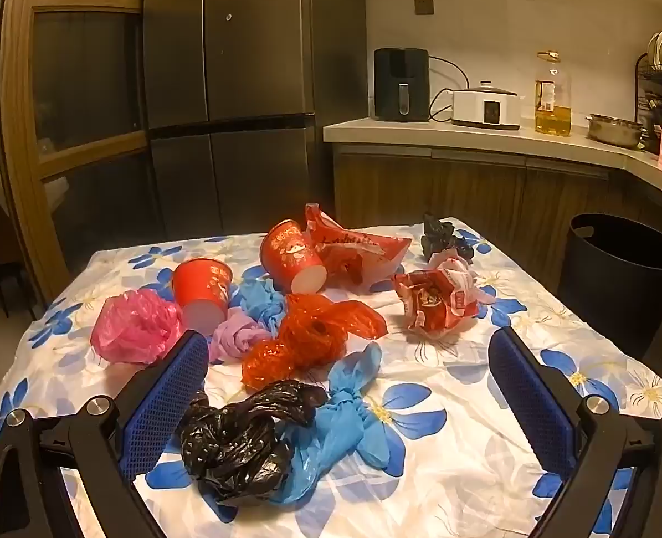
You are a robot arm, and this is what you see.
The point at (79, 296) and the point at (421, 218): which is further from the camera?
The point at (421, 218).
Estimate how far from the lens the point at (415, 3) is.
1153 mm.
distance camera the point at (487, 68)
1186 mm.
